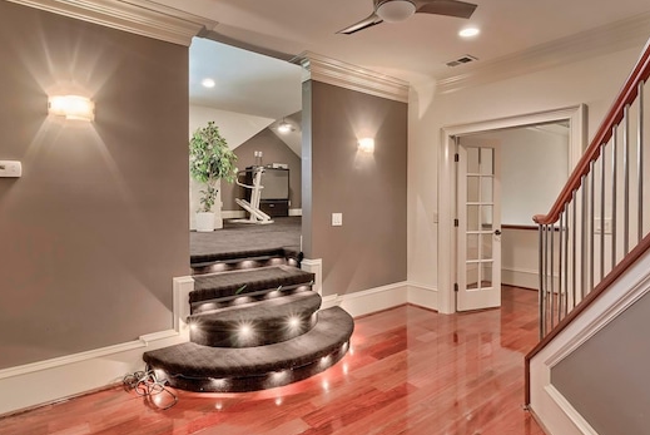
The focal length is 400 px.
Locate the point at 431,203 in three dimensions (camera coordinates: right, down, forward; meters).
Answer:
(1.26, -0.16, 4.62)

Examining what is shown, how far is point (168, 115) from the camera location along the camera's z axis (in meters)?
3.13

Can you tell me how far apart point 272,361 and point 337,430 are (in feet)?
2.41

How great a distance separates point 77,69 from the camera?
2758 millimetres

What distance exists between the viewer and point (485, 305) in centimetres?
460

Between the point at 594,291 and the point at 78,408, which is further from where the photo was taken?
the point at 78,408

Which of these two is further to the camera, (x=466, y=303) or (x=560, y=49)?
(x=466, y=303)

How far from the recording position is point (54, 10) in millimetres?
2668

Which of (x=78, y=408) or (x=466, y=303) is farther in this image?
(x=466, y=303)

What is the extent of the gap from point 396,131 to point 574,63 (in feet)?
6.26

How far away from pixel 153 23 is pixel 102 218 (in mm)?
1467

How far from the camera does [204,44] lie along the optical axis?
406 centimetres

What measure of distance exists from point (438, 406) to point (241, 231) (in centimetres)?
434

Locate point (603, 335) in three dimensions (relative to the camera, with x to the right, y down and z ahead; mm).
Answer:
(1219, 515, 1677)

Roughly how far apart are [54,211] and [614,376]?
324 centimetres

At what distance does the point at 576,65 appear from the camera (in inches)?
135

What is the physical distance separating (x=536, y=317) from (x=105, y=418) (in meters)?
4.05

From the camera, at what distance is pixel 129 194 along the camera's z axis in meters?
2.97

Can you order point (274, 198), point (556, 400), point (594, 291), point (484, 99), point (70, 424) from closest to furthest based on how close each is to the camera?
point (594, 291) < point (556, 400) < point (70, 424) < point (484, 99) < point (274, 198)

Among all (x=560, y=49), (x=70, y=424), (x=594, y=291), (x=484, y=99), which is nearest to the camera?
(x=594, y=291)

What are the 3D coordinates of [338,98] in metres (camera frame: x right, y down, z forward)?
(0.15, -1.24, 4.17)

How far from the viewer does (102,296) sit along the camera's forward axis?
2875 mm

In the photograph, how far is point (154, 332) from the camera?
3092mm
